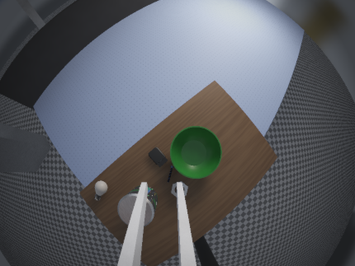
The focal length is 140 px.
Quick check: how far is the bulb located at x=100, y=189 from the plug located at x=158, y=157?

roughly 17.4 centimetres

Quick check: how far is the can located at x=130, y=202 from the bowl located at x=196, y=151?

roughly 20.8 centimetres

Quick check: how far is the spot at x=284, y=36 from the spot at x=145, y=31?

roughly 74.9 centimetres

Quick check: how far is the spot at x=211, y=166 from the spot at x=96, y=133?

roughly 32.8 centimetres

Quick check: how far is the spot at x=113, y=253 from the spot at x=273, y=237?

roughly 180.4 centimetres

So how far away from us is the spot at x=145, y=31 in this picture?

roughly 45.6 centimetres

